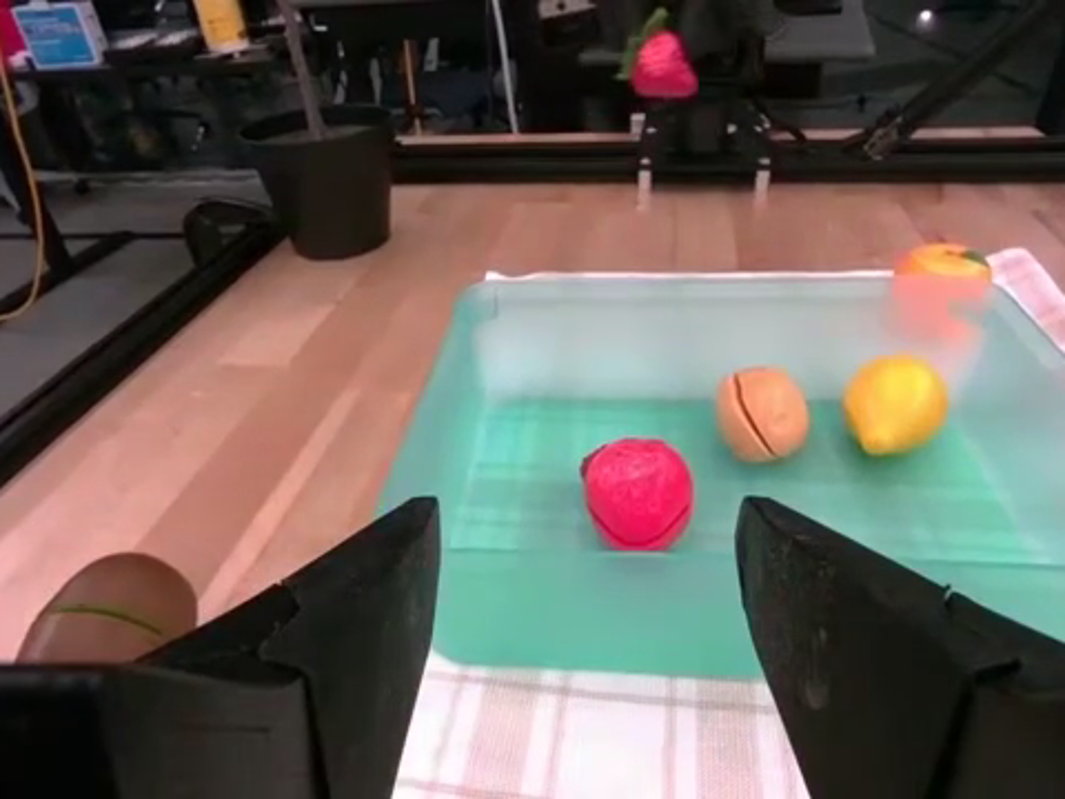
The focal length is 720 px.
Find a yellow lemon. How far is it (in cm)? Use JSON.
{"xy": [893, 400], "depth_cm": 31.5}
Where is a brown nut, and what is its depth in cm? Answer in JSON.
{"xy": [759, 396], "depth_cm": 32.0}
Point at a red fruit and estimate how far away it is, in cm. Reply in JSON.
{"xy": [637, 478], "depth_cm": 27.5}
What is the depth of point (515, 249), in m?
0.582
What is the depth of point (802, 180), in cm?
66.7
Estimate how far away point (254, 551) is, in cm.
31.7
